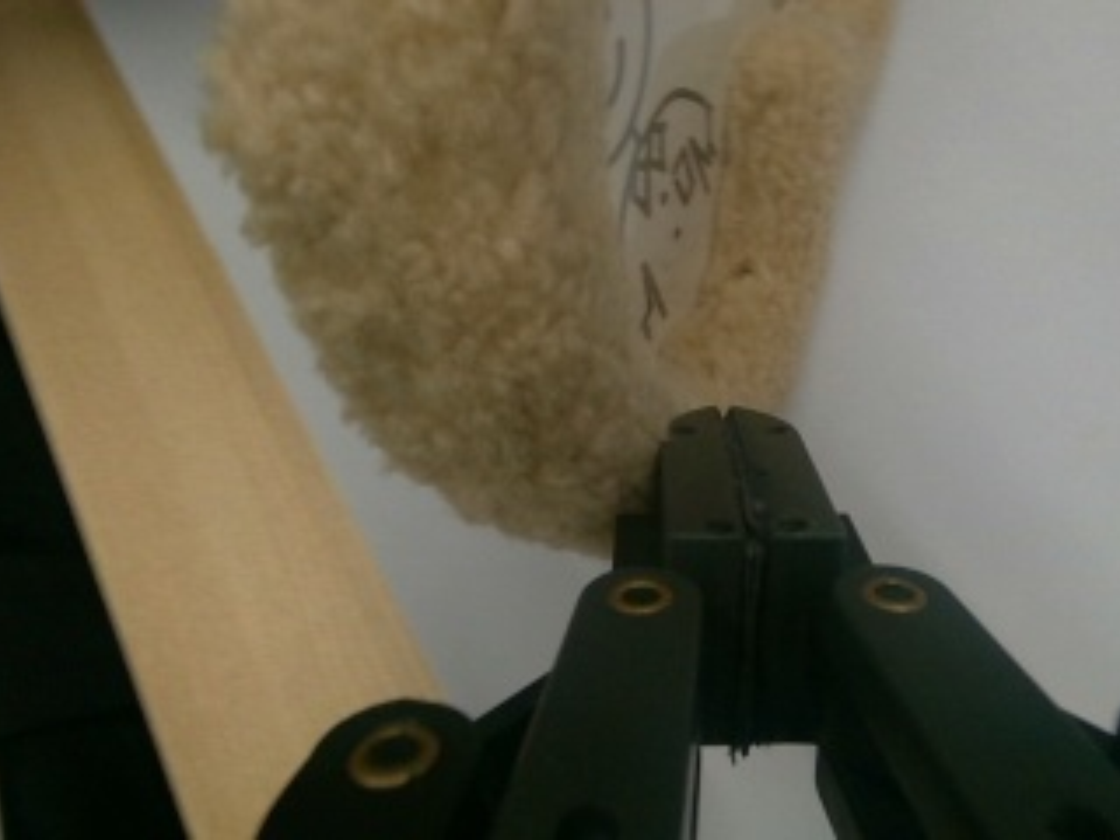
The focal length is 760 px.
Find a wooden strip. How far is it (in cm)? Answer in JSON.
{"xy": [267, 642], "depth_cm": 15.1}
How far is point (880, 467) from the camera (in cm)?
15.9
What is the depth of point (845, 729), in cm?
7.2
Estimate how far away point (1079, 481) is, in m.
0.158
